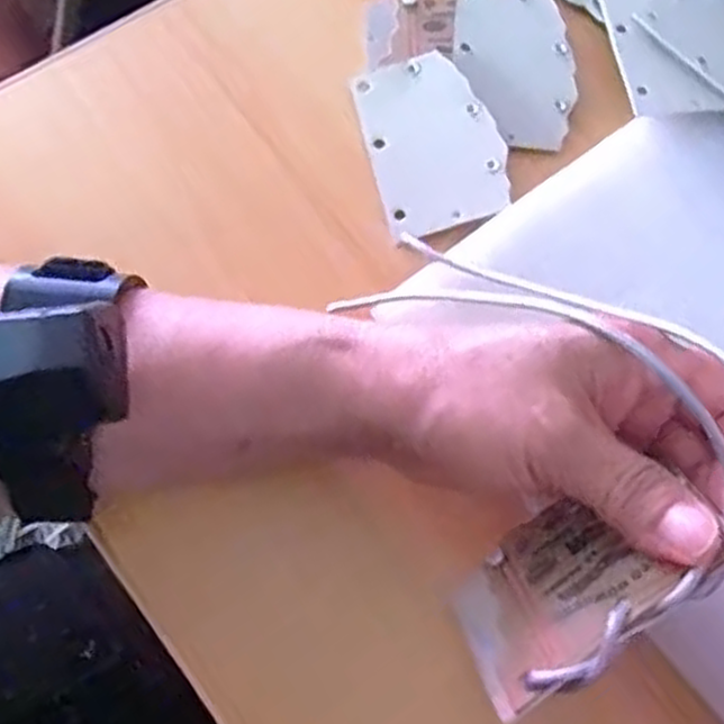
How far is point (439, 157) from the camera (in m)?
0.359
